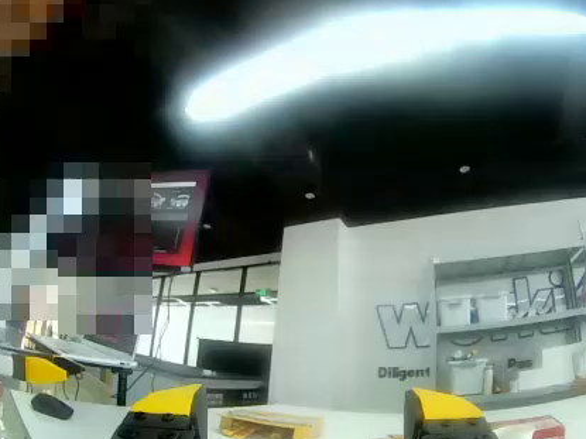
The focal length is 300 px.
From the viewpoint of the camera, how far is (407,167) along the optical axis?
9.445ft

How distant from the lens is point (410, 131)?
2.511 m

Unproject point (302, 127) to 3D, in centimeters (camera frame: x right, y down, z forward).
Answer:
(8.2, -82.3, 261.9)

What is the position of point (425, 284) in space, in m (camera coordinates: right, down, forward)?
(1.291, 0.618, 2.693)

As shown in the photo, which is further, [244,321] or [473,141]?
[244,321]

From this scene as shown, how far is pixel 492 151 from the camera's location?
246.6 cm

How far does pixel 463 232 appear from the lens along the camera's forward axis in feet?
9.028

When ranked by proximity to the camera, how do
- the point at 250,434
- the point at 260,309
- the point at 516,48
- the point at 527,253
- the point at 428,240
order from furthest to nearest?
1. the point at 260,309
2. the point at 428,240
3. the point at 527,253
4. the point at 516,48
5. the point at 250,434

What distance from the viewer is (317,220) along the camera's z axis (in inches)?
139.81

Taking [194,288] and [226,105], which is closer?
[226,105]

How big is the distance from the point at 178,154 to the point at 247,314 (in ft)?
8.209

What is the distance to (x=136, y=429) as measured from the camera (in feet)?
0.220

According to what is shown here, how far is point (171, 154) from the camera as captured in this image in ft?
8.804

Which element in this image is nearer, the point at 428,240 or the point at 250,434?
the point at 250,434

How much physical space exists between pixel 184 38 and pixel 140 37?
1.108 feet

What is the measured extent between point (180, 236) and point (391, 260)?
98.65 inches

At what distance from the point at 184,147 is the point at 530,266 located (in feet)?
11.405

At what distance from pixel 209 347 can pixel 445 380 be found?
3105 millimetres

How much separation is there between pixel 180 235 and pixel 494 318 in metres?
2.302

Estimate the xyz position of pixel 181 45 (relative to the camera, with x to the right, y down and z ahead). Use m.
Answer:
(-0.788, -1.238, 1.771)

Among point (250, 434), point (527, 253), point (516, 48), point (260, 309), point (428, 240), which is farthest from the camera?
point (260, 309)

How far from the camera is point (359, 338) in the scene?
2.720m

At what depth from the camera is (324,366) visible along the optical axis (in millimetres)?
2709
